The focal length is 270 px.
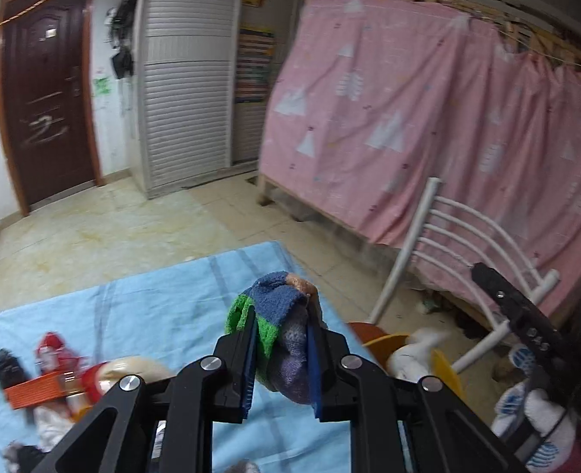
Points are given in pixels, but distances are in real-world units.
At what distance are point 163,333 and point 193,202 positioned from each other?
69.14 inches

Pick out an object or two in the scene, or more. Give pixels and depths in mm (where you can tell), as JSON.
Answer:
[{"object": "brown door", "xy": [45, 96]}, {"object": "white metal chair", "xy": [450, 247]}, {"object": "orange strap", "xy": [38, 389]}, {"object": "light blue cloth-covered table", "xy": [158, 299], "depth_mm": 286}, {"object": "pink curtained bed", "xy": [430, 105], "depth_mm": 979}, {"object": "red packet", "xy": [51, 347]}]

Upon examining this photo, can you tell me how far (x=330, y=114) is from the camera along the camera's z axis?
1.323 m

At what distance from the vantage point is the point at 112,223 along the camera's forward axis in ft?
5.087

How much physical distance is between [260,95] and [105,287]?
2.211 meters

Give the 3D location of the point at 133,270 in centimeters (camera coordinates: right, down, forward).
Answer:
(-85.7, 17.7, 126.1)

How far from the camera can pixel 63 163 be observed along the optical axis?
1.598m

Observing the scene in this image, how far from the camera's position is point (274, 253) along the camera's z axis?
386 millimetres

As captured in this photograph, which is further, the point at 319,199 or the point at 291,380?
the point at 319,199

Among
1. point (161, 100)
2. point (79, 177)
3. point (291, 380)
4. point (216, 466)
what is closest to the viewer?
point (291, 380)

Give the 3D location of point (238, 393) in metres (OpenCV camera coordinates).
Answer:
(-0.014, 0.044, 0.065)

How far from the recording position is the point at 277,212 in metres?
1.890

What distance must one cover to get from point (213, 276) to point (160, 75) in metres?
1.721

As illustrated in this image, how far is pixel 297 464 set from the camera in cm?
16.5

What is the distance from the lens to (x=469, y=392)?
91.9 cm

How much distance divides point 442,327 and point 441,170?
2.695ft

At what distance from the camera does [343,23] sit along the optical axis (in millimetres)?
1105

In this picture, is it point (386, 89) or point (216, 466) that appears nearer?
point (216, 466)
